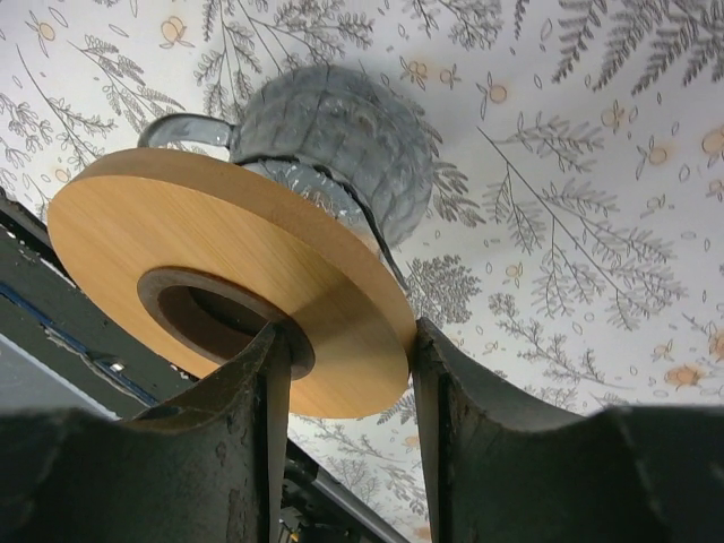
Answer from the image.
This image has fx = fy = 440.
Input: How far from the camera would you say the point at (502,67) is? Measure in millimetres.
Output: 214 mm
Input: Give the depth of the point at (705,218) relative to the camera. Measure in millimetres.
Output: 238 mm
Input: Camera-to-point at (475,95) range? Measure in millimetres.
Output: 224 mm
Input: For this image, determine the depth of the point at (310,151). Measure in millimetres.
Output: 172 mm
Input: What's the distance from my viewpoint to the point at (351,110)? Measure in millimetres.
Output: 204 mm
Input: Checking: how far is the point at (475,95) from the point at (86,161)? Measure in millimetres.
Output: 244 mm
